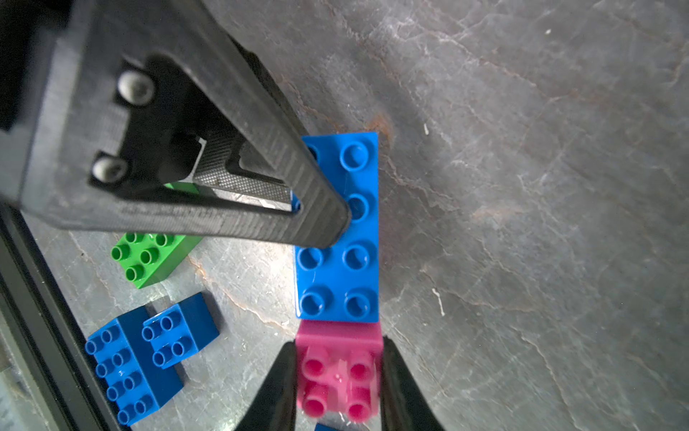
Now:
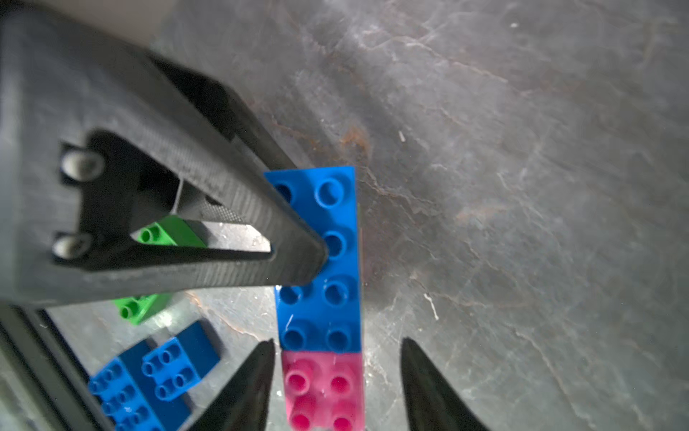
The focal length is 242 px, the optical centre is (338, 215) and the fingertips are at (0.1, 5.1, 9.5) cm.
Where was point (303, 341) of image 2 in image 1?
[320, 308]
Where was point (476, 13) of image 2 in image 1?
[511, 16]
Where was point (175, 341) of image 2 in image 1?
[177, 308]
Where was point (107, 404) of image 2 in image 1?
[101, 365]
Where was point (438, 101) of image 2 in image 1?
[466, 98]
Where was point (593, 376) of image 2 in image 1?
[596, 389]
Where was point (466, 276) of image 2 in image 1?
[476, 275]
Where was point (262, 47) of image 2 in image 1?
[296, 28]
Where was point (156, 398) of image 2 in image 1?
[153, 364]
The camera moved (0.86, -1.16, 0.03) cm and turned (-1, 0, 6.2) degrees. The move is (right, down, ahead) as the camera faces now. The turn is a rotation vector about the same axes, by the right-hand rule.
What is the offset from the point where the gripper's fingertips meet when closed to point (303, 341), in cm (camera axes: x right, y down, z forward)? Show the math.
In image 1: (320, 308)
Lens distortion: small
With the camera's turn undone = (320, 308) rotated by (1, 0, -6.2) degrees = (330, 305)
Parallax in y = 305 − 341 = -36 px
Pixels from centre = 305 − 215 = 90 px
Depth = (focal length × move down − pixels from centre × move ahead) / parallax = (242 × (-1.16) − 90 × 0.03) / (-36) = (-280.72 − 2.7) / (-36) = -283.42 / (-36) = 7.9 cm
Right of the camera ≈ -1.1 cm
Down from the camera ≈ 3.8 cm
Offset = (right, down, depth) − fingertips = (-1.1, 3.8, 7.9) − (0.1, 5.1, 9.5) = (-1.2, -1.3, -1.6) cm
Would the fingertips close on that exact spot? no
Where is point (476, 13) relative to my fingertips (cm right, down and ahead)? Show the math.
In image 1: (511, 16)
Lens distortion: small
With the camera's turn undone = (511, 16) rotated by (1, 0, -6.2) degrees = (491, -9)
Parallax in y = -9 − 13 = -22 px
Pixels from centre = -9 − 215 = -224 px
Depth = (focal length × move down − pixels from centre × move ahead) / parallax = (242 × (-1.16) − (-224) × 0.03) / (-22) = (-280.72 − (-6.72)) / (-22) = -274 / (-22) = 12.5 cm
Right of the camera ≈ 7.2 cm
Down from the camera ≈ -9.7 cm
Offset = (right, down, depth) − fingertips = (7.2, -9.7, 12.5) − (0.1, 5.1, 9.5) = (7.1, -14.8, 3.0) cm
Would the fingertips close on that exact spot? no
